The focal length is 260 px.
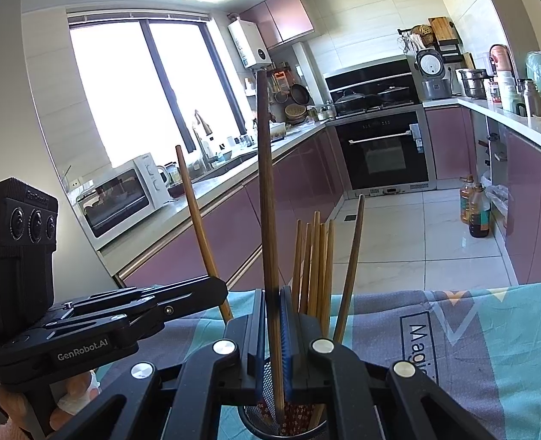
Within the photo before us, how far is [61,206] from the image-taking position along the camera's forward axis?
0.476m

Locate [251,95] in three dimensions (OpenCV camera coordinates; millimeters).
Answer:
(-169, -1111, 2171)

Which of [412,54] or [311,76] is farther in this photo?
[311,76]

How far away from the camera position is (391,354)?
245 millimetres

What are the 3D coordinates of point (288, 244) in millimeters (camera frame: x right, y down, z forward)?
(103, 139, 1483)

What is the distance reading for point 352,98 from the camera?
2.098 metres

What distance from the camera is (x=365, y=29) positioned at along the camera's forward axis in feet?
6.404

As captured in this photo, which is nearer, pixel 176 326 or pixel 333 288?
pixel 176 326

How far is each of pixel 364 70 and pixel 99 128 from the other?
2227mm

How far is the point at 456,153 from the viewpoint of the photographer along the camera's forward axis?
1713mm

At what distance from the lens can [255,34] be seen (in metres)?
2.118

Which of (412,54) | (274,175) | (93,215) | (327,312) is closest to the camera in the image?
(327,312)

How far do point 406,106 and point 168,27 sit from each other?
2.028m

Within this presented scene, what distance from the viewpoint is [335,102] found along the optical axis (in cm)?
239.9

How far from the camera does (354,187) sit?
7.658 ft

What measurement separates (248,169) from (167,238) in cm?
55.0

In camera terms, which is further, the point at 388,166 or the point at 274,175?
the point at 388,166

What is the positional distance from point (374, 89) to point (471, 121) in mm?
941

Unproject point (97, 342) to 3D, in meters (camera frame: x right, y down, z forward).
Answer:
(-0.073, 0.050, 0.084)

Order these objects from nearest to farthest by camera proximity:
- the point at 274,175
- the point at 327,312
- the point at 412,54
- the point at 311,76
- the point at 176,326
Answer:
the point at 327,312 → the point at 176,326 → the point at 274,175 → the point at 412,54 → the point at 311,76

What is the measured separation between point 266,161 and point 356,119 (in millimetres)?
2213

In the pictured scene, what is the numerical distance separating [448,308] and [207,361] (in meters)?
0.308

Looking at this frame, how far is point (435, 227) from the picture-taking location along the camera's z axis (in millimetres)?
1532
